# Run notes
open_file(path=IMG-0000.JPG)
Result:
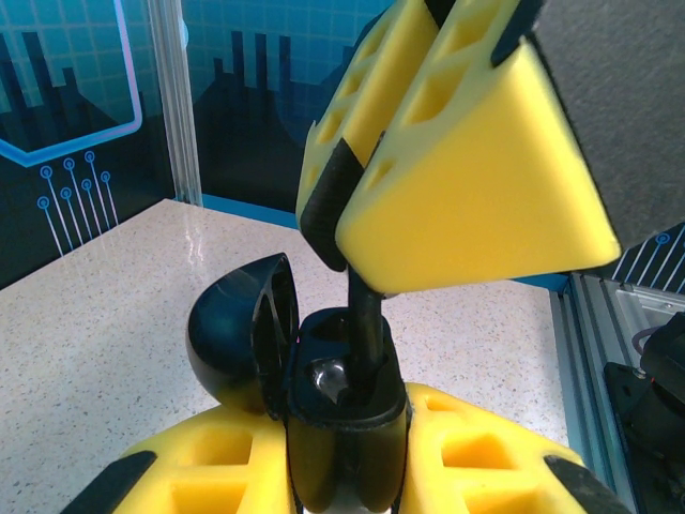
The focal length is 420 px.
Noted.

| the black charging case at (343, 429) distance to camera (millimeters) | 64 |
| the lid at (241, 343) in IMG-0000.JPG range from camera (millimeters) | 69 |
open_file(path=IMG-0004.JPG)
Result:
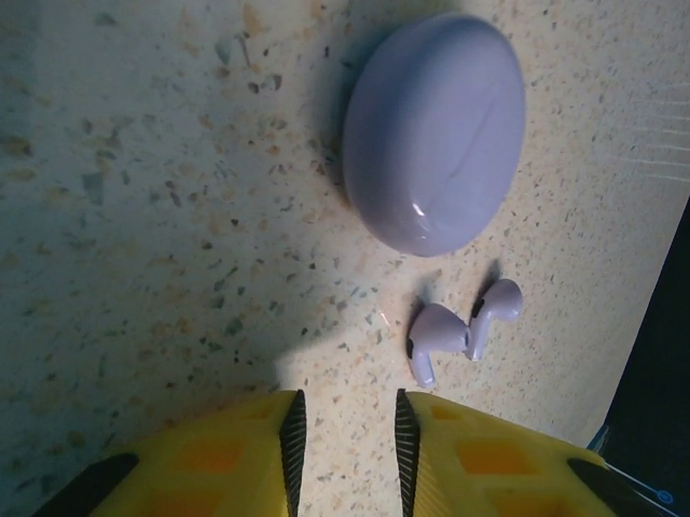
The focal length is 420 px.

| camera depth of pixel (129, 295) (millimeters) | 65 |
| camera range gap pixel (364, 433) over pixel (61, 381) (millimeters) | 66 |
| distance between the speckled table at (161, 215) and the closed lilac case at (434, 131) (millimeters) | 48 |
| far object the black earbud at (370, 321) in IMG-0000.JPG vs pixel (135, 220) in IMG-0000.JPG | pixel (135, 220) in IMG-0000.JPG |
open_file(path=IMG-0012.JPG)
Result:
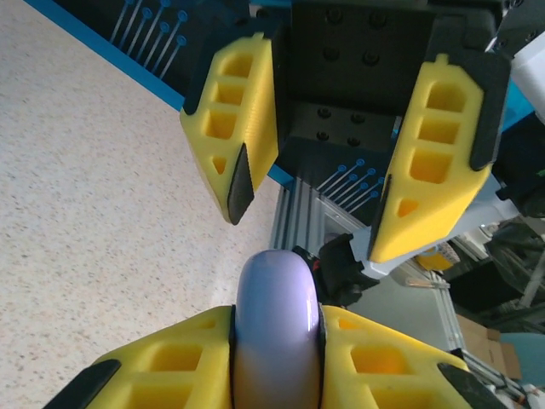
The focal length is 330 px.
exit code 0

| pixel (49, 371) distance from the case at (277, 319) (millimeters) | 339 |
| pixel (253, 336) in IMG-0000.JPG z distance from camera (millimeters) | 69 |
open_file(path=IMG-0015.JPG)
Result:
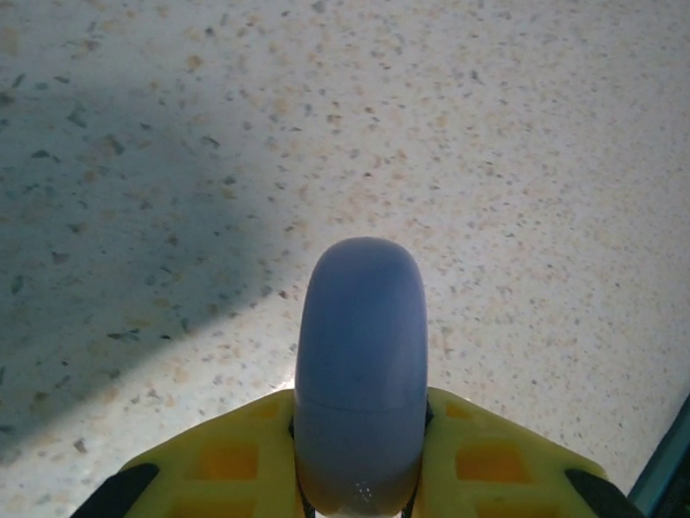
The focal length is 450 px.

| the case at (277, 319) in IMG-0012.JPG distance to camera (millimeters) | 71 |
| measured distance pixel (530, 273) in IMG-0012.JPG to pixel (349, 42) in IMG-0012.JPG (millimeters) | 4371 |
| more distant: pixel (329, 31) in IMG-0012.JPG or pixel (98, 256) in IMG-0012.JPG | pixel (98, 256) in IMG-0012.JPG |
